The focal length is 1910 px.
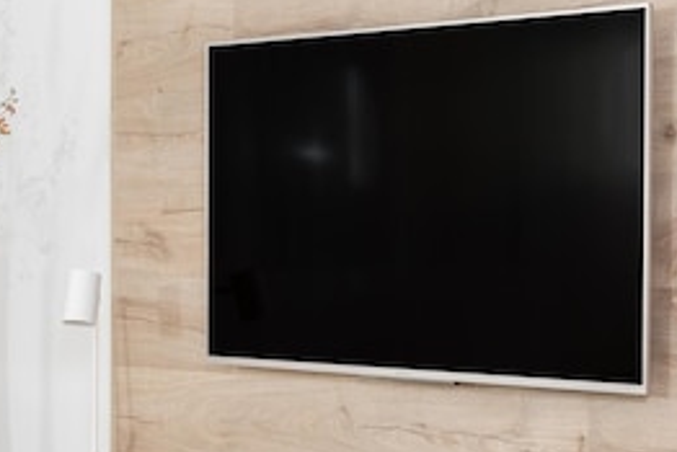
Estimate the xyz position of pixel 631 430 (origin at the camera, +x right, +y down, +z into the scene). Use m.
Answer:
(0.54, 0.37, 3.48)

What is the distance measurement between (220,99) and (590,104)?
103 cm

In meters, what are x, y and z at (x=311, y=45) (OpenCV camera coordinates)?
(-0.06, -0.37, 4.00)

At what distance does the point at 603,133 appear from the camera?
11.4 feet

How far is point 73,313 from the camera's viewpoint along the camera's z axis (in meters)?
4.36

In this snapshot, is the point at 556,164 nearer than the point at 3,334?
Yes

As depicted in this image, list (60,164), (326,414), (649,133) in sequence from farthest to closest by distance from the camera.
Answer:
(60,164), (326,414), (649,133)

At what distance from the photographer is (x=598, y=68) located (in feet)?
11.4

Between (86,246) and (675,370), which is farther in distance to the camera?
(86,246)

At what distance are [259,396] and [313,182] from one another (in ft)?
1.69

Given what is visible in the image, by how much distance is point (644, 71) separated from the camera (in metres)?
3.39

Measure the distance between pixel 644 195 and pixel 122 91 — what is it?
1.58 m

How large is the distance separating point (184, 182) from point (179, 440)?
587 millimetres

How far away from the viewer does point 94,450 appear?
14.3 feet

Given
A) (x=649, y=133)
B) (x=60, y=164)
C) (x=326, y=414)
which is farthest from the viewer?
(x=60, y=164)

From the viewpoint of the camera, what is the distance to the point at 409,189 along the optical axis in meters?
3.81

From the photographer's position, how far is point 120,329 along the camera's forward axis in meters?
4.54

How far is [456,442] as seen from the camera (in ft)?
12.4

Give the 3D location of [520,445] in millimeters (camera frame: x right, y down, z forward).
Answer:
(350, 423, 3666)

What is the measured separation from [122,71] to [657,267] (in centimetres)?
160

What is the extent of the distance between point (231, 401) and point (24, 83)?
3.74ft

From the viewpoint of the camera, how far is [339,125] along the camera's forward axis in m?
3.96

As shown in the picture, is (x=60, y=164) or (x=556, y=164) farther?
(x=60, y=164)
